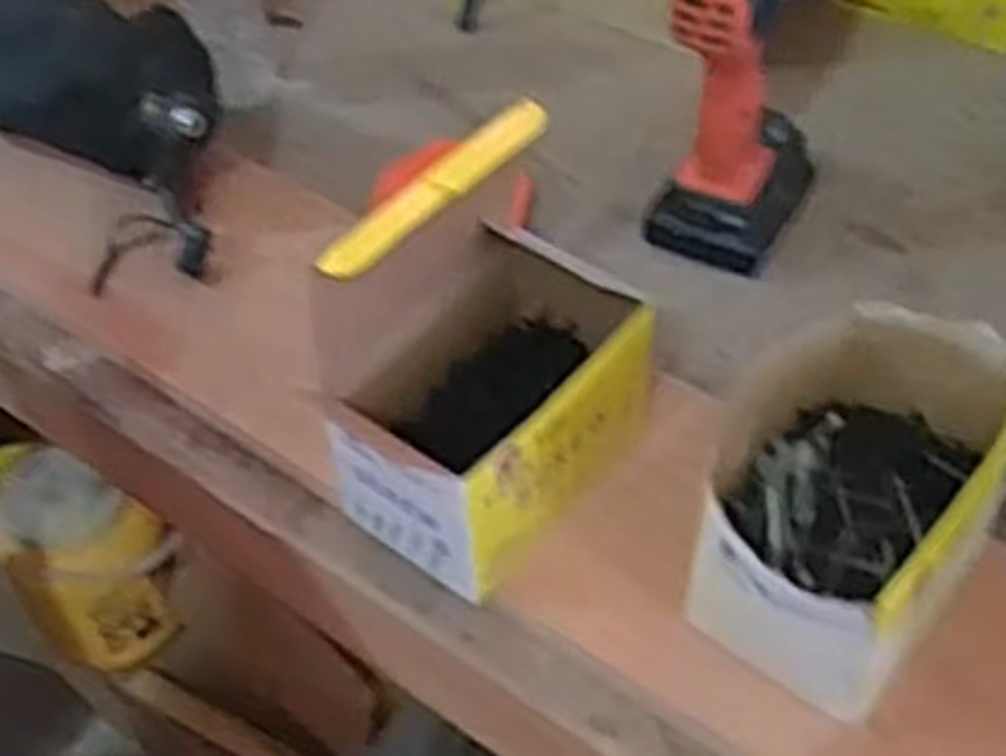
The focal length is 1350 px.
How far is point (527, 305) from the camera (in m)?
0.601
